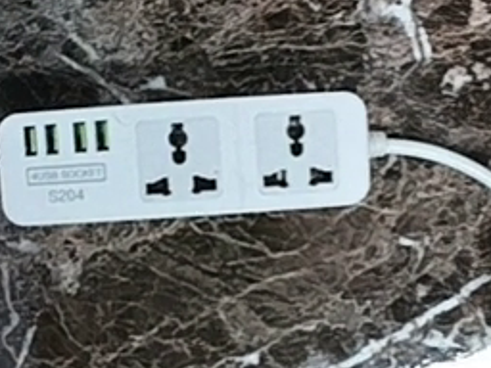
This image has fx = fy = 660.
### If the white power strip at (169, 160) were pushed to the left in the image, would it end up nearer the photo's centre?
No

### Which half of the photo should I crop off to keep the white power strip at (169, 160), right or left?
Right

